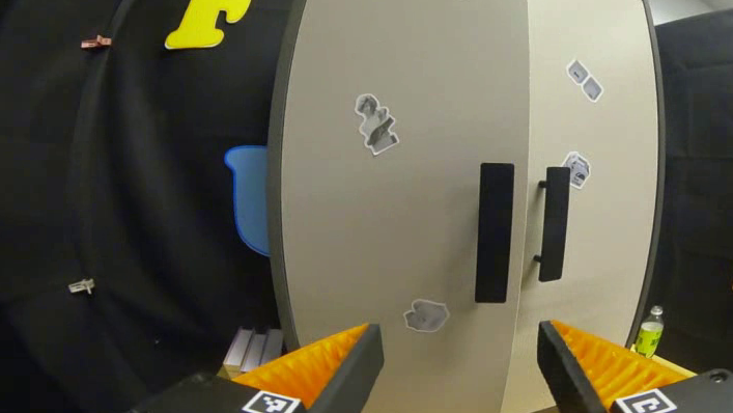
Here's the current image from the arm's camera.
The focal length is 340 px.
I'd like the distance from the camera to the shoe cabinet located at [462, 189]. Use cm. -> 28.4cm
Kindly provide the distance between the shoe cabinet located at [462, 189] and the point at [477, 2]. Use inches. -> 8.1in
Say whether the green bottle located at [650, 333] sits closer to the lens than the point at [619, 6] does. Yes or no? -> no
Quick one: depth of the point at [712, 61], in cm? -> 58.3cm
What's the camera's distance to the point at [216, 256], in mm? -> 897mm
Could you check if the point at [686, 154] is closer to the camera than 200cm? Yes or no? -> yes
